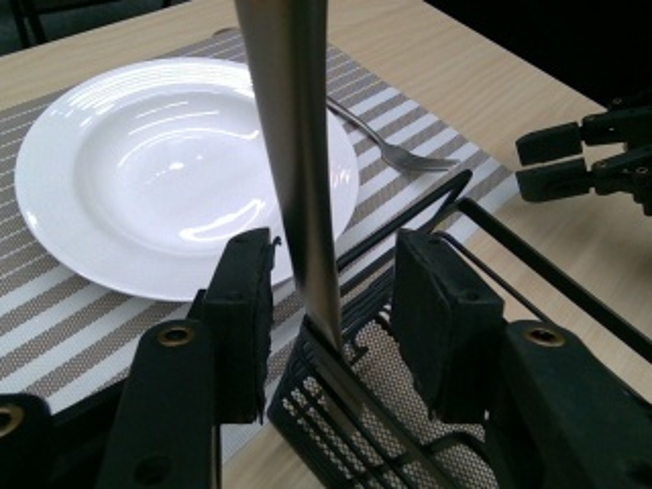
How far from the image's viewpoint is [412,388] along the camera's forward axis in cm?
25.6

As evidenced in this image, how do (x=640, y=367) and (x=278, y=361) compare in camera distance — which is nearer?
(x=278, y=361)

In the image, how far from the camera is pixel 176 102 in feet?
1.062

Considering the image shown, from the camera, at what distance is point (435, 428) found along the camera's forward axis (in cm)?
24.6

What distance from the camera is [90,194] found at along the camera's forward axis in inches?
10.46

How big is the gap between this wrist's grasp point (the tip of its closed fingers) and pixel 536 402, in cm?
6.0

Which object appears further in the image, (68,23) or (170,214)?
(68,23)

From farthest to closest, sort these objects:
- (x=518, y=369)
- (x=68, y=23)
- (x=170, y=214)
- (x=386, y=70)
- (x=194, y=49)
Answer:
(x=68, y=23)
(x=386, y=70)
(x=194, y=49)
(x=170, y=214)
(x=518, y=369)

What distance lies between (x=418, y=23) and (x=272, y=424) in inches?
18.08

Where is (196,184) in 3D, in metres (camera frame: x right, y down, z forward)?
(-0.090, -0.041, 0.300)

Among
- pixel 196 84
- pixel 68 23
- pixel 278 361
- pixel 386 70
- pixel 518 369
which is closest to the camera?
pixel 518 369

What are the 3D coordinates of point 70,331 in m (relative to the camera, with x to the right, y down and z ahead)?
(-0.141, 0.048, 0.234)

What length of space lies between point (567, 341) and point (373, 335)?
203mm

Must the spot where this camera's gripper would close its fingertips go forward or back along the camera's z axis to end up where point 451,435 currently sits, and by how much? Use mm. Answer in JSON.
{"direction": "forward", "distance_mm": 124}

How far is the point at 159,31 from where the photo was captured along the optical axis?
0.411m

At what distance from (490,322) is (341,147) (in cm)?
24.7

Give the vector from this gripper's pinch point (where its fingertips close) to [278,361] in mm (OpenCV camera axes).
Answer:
(-29, 59, 134)

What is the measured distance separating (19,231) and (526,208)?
36.3cm

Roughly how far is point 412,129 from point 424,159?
0.044 metres

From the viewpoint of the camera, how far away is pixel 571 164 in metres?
0.289

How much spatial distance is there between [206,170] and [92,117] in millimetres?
83

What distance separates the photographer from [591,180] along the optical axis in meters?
0.285

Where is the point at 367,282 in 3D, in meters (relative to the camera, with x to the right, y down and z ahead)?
(0.027, 0.025, 0.290)

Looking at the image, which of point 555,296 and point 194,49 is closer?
point 555,296

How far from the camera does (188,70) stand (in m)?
0.330

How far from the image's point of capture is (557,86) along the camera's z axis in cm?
47.7

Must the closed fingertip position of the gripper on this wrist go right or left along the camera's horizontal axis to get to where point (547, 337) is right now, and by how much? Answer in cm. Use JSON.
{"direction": "right", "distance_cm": 3.4}
